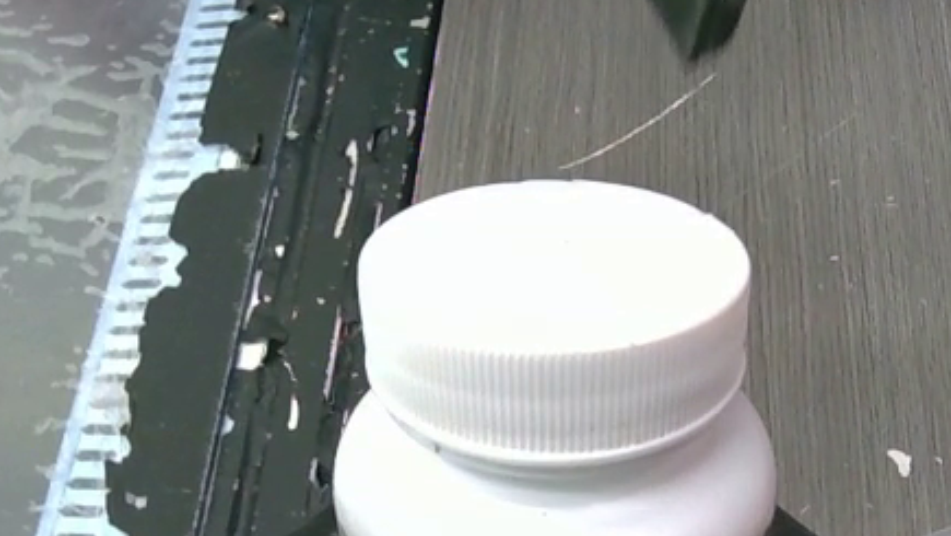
The gap between the jaw tips and the cap at [554, 322] is about 2.9 inches.
Measured at the fingertips, my distance to the white pill bottle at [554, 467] is 2.7 inches.
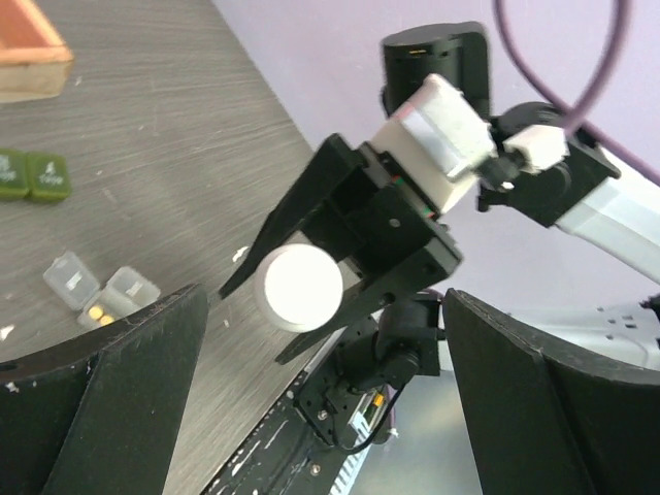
The gap between the jaw tips and the white screw cap is about 2.3 inches.
